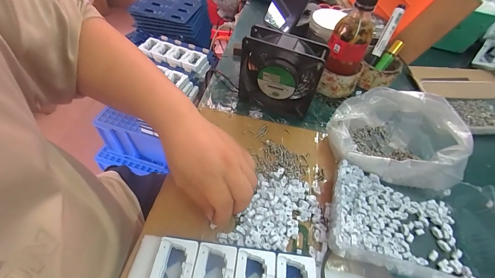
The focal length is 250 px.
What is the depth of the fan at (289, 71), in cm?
40.3
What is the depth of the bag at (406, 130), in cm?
36.6
